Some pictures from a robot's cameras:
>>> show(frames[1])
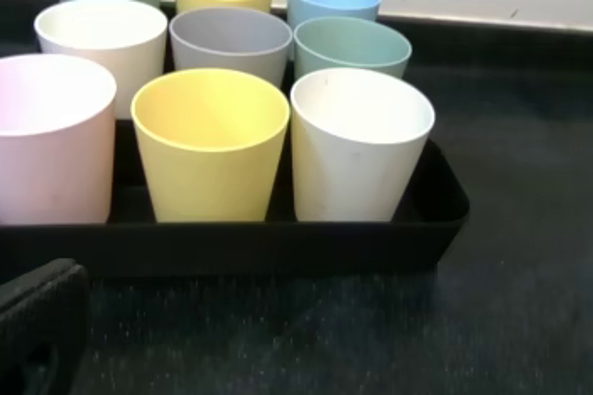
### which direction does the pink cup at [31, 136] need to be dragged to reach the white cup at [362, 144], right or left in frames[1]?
right

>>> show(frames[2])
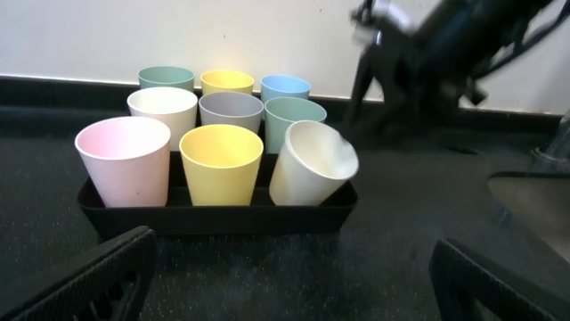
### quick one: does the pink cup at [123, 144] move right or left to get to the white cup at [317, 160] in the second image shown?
right

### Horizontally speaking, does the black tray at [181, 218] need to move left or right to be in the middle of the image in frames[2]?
right

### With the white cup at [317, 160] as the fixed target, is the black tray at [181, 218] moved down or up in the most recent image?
up

